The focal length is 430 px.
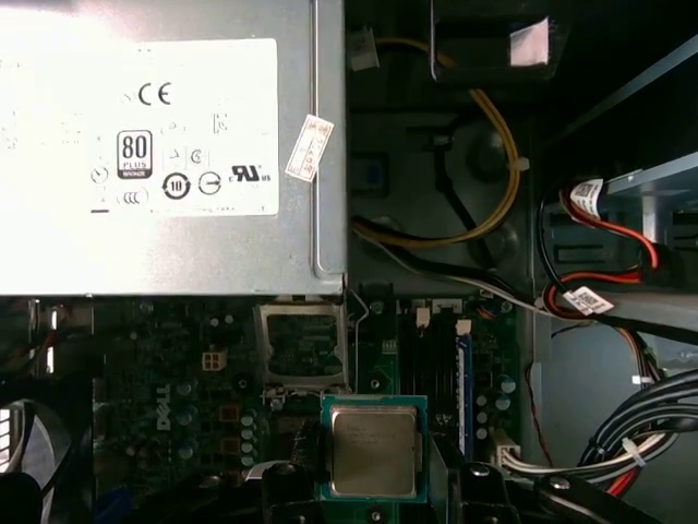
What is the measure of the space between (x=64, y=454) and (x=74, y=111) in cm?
15.7

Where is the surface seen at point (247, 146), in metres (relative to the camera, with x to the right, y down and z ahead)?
(-0.024, -0.029, 0.105)

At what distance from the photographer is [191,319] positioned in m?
0.246

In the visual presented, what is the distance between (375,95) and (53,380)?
8.04 inches

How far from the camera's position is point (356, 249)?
9.98 inches

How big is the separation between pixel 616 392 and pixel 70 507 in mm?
292

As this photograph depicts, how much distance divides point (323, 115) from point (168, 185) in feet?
0.136

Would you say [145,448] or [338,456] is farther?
[145,448]

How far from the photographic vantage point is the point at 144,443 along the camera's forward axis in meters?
0.245

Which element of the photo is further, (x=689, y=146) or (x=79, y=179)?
(x=689, y=146)

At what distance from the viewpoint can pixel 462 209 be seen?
0.252m

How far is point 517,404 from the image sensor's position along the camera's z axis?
24.2cm

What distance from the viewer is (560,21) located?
105 millimetres

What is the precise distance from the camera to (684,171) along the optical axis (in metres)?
0.145

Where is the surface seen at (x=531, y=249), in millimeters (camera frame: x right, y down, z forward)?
(107, -11, 250)

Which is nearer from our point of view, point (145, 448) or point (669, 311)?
point (669, 311)

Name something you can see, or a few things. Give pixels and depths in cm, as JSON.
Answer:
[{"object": "large grey power-supply box", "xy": [165, 254], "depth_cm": 10.5}, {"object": "flat silver-topped square cpu", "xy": [373, 448], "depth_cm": 14.8}]

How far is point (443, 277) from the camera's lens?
0.241 m
